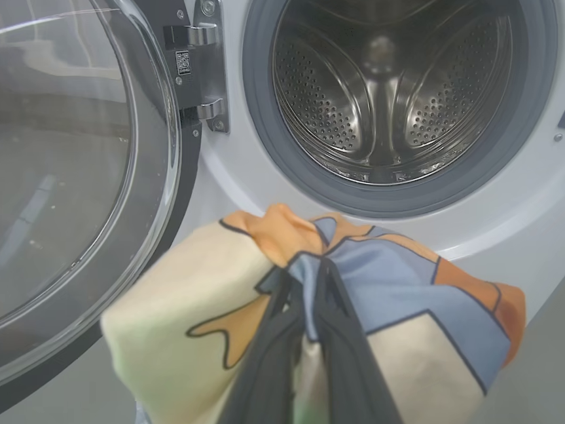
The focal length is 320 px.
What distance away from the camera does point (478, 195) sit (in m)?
0.369

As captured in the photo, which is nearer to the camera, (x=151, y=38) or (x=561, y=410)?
(x=151, y=38)

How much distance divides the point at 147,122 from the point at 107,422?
44.2cm

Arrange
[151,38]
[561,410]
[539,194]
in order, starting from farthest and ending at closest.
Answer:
[561,410] > [539,194] > [151,38]

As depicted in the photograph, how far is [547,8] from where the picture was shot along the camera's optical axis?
10.08 inches

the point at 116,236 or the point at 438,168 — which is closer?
the point at 116,236

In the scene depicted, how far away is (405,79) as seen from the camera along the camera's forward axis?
22.39 inches

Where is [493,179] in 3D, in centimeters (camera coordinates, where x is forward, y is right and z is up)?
(35.4, 24.8, 3.8)

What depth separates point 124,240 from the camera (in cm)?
27.4

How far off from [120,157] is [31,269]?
105mm

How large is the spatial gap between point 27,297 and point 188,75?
222 mm

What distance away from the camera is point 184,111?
32.7cm

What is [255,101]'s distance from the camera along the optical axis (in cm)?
36.6

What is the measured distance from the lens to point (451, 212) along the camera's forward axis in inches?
15.29

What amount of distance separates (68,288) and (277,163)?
247 millimetres

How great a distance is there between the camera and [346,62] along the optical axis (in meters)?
0.599

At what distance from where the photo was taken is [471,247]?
1.296ft

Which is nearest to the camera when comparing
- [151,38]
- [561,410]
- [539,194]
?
[151,38]

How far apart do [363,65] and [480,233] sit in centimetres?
38.4

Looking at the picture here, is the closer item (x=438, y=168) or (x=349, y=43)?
(x=438, y=168)

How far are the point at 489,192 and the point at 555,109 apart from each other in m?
0.109

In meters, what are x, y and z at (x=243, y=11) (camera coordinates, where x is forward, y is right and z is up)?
(0.316, -0.038, 0.195)

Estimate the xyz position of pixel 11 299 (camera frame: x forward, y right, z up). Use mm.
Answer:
(241, -190, -62)
